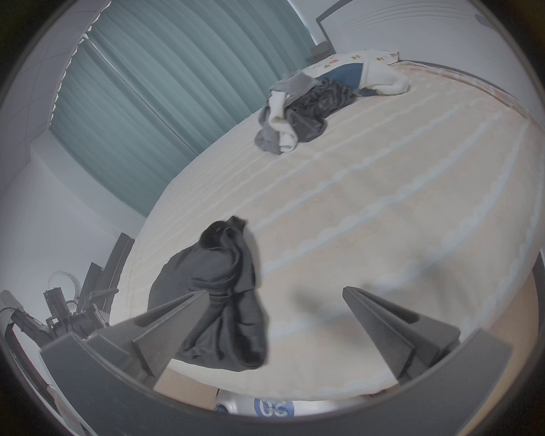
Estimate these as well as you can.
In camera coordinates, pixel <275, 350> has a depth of 11.7 cm.
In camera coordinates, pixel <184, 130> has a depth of 132.2 cm.
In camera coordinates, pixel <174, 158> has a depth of 152.8 cm.
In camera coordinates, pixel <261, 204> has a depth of 26.3 cm.
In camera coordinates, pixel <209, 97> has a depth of 113.0 cm.
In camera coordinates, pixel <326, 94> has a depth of 30.4 cm.
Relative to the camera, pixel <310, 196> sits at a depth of 21.1 cm.
